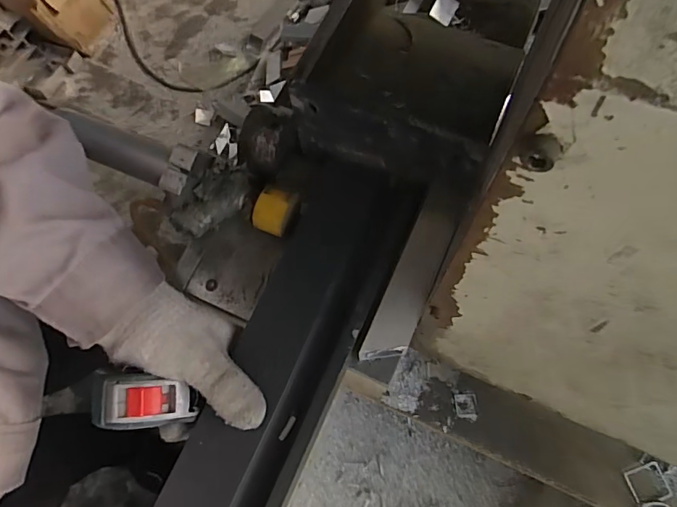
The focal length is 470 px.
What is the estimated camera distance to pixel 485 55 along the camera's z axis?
0.571 m

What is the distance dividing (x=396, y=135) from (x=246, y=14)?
56.33 inches

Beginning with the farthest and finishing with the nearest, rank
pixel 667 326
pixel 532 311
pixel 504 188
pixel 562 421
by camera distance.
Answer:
pixel 562 421
pixel 532 311
pixel 667 326
pixel 504 188

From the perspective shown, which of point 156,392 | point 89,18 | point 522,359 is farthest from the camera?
point 89,18

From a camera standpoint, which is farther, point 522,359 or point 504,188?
point 522,359

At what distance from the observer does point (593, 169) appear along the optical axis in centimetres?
14.0

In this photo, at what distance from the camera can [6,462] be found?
40.0 cm

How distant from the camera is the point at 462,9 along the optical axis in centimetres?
74.4

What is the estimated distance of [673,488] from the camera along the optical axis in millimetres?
560

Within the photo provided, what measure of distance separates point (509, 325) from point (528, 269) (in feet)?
0.321

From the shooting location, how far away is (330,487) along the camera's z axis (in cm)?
77.7

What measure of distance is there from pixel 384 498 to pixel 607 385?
21.73 inches

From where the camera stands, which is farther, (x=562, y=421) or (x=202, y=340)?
(x=562, y=421)

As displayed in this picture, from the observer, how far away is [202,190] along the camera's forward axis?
39.4 centimetres

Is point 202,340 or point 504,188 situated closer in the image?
point 504,188

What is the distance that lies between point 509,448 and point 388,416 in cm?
25.5

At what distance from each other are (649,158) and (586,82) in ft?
0.102

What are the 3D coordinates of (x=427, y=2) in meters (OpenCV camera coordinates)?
(0.142, -0.401, 0.757)

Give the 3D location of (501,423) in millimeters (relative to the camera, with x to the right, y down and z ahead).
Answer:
(204, 213, 594)

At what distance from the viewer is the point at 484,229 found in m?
0.203

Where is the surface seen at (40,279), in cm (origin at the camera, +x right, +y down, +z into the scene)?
(-20.3, 1.8, 32.4)

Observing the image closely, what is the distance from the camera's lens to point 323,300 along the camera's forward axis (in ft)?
1.167

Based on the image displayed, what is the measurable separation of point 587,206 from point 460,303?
0.513ft
